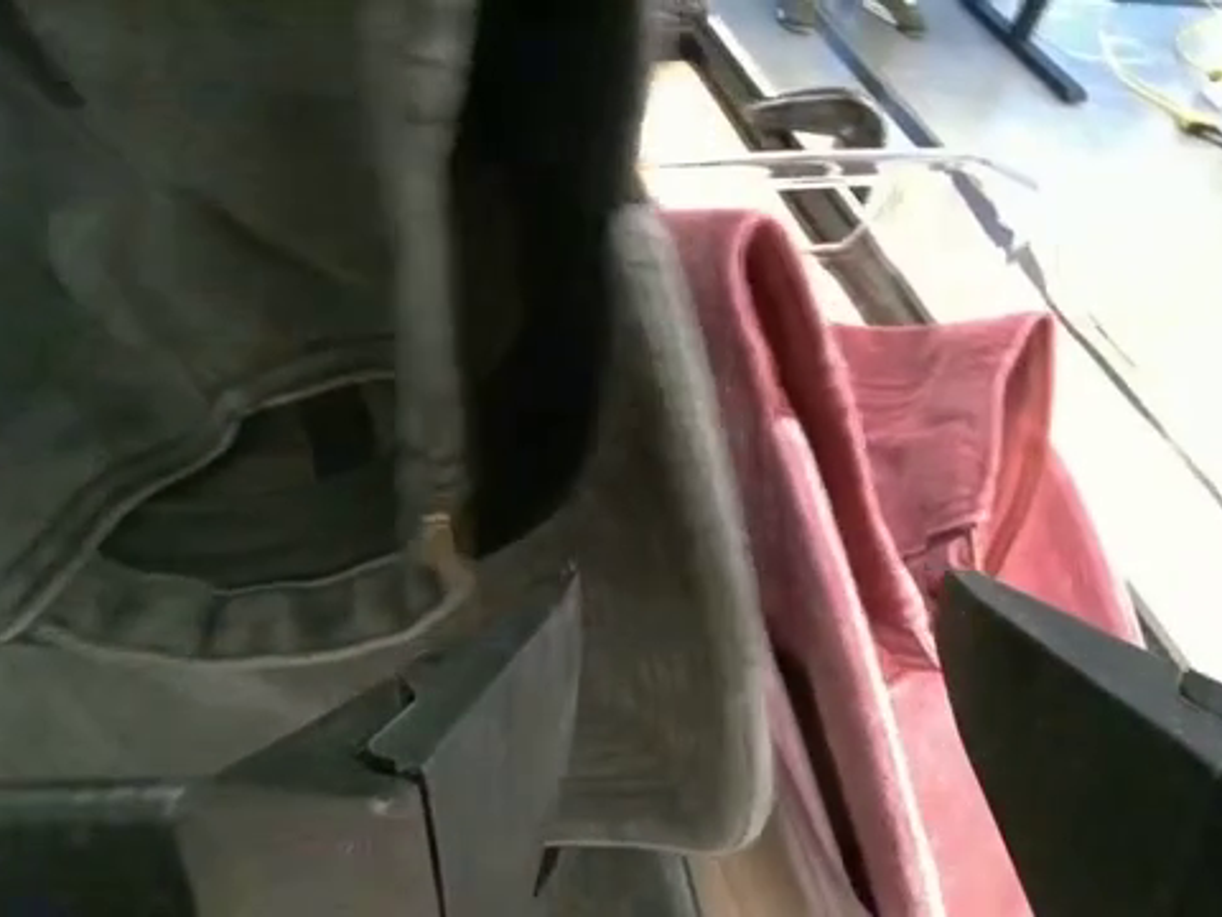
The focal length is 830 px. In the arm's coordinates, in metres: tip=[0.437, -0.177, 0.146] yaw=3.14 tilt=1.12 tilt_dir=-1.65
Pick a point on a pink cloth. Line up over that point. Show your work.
Pink cloth: at (902, 480)
Spot straight below the gripper: (732, 692)
Offset right in the picture ≈ 0.071 m
Offset up in the picture ≈ 0.111 m
Picture right, in the arm's axes = (cos(yaw), sin(yaw)) = (cos(3.14), sin(3.14)) = (-1.000, 0.002)
Picture up, in the arm's axes = (-sin(yaw), cos(yaw)) = (-0.002, -1.000)
Move = offset right * picture right + offset up * picture up = 0.071 * (-1.000, 0.002) + 0.111 * (-0.002, -1.000) = (-0.071, -0.111) m
Goal = tip + move = (0.437, -0.177) + (-0.071, -0.111) = (0.366, -0.288) m
Distance to move = sqrt((-0.071)^2 + (-0.111)^2) = 0.132 m
Lined up already (within 0.02 m)? 0.132 >= 0.02, so no
